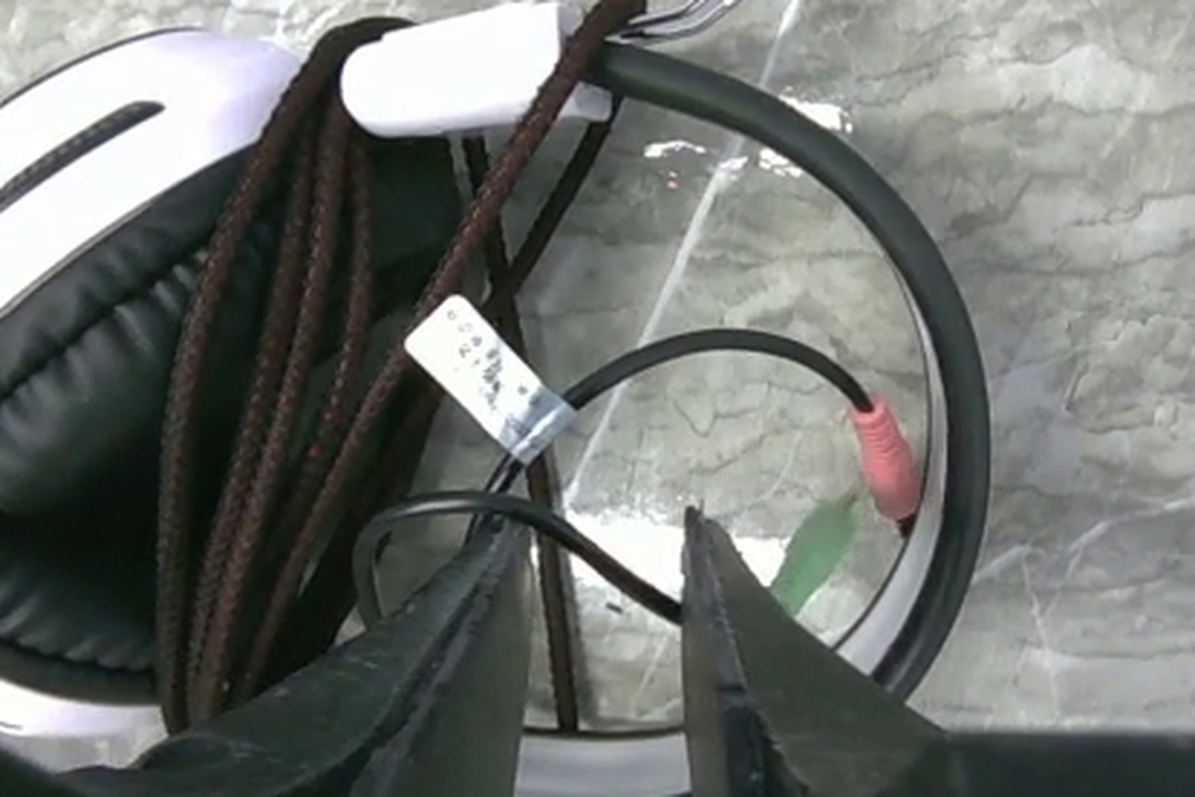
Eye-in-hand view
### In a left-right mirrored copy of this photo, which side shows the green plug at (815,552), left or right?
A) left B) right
A)

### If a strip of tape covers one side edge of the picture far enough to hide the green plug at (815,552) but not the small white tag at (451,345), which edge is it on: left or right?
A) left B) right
B)

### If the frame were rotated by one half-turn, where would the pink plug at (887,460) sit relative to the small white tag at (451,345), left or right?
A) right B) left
B)

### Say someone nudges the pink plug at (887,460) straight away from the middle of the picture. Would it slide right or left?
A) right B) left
A)

